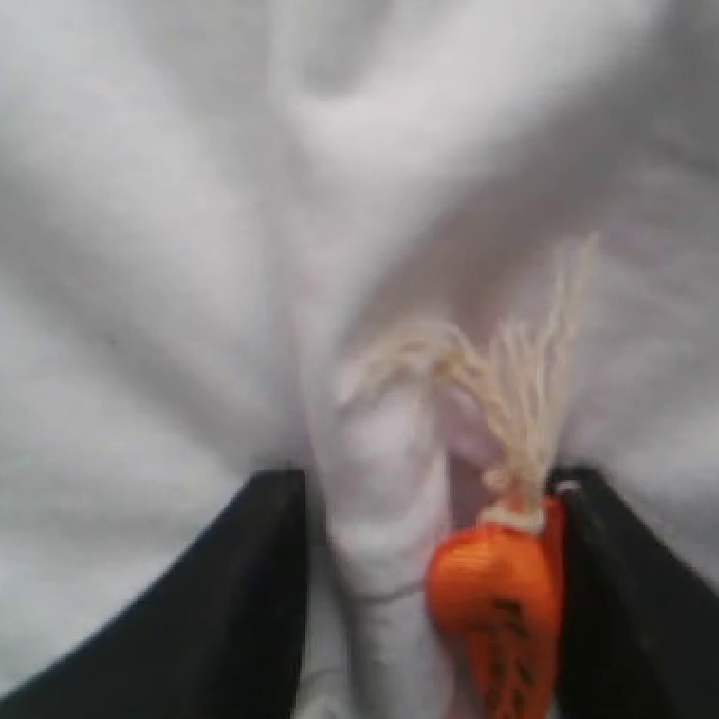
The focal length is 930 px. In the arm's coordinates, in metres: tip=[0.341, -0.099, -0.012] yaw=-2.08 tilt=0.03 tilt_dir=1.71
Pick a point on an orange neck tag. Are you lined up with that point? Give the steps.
Orange neck tag: at (496, 621)
Spot straight below the gripper: (434, 541)
Gap right in the picture ≈ 0.007 m
Gap up in the picture ≈ 0.004 m
Picture right, in the arm's axes = (cos(yaw), sin(yaw)) = (cos(-2.08), sin(-2.08)) = (-0.487, -0.873)
Picture up, in the arm's axes = (-sin(yaw), cos(yaw)) = (0.873, -0.487)
Move = gap right × picture right + gap up × picture up = 0.007 × (-0.487, -0.873) + 0.004 × (0.873, -0.487) = (0.000, -0.008) m
Goal = tip + move = (0.341, -0.099) + (0.000, -0.008) = (0.341, -0.107) m
Length of the move = √(0.000² + (-0.008)²) = 0.008 m
Lined up (within 0.02 m)? 0.008 < 0.02, so yes
